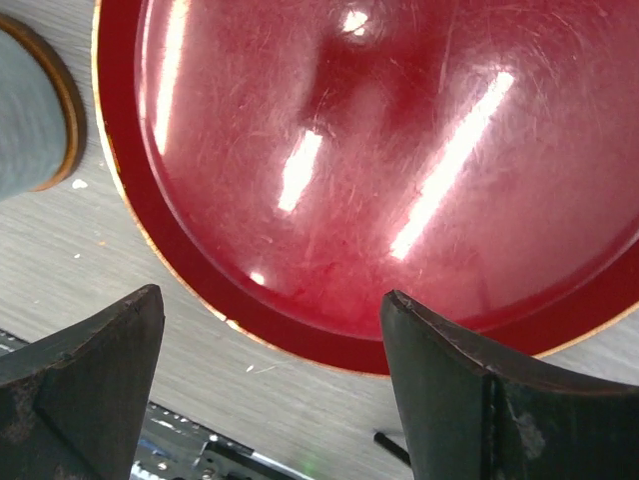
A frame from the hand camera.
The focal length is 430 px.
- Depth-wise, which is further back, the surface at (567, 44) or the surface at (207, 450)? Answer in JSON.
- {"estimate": "surface at (207, 450)"}
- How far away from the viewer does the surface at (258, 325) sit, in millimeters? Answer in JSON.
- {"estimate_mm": 287}
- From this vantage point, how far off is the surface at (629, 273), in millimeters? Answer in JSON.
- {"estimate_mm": 232}
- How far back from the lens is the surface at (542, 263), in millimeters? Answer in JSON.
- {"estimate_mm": 249}
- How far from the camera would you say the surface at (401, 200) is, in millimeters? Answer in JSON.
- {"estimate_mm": 246}
